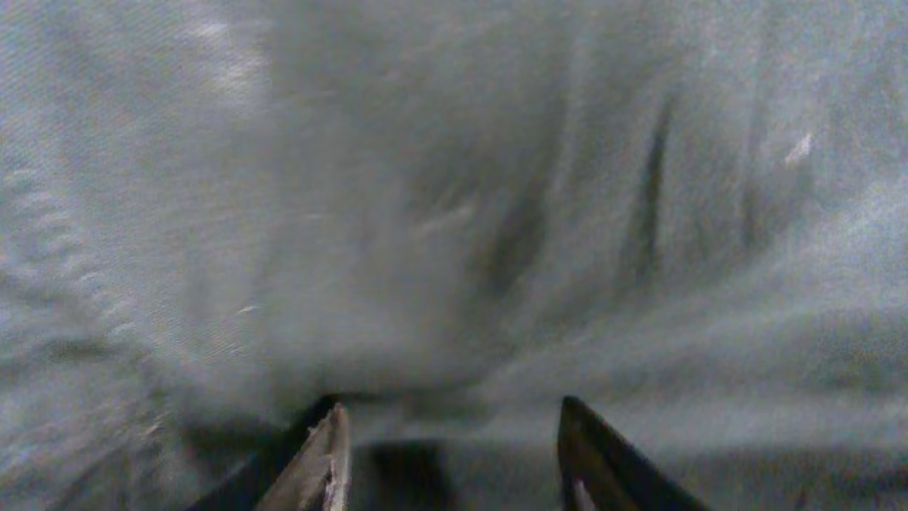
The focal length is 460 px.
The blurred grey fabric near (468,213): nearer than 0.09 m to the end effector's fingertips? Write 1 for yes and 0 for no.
1
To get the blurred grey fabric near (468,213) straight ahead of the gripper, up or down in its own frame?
up
